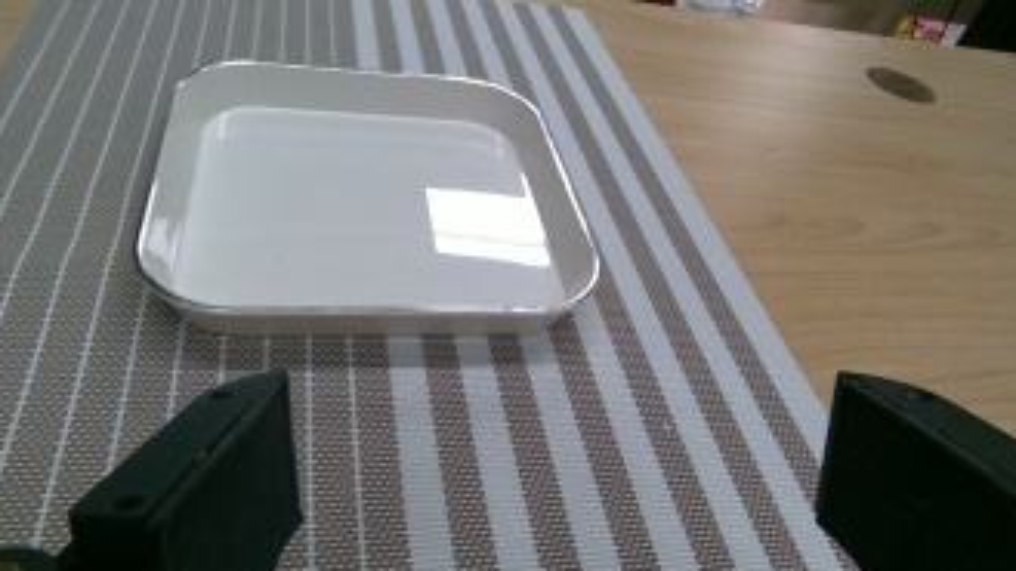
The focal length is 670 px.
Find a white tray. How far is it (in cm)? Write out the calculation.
Pixel: (362, 208)
Opposite edges: (149, 197), (572, 197)
Size in the image = 572 - 149 = 423 px
True size ≈ 15.4 cm
Distance = focal length * true size / size in the image = 670 * 15.4 / 423 = 24.4 cm
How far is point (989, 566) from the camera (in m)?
0.068
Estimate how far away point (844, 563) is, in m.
0.197
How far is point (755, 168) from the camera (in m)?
0.343
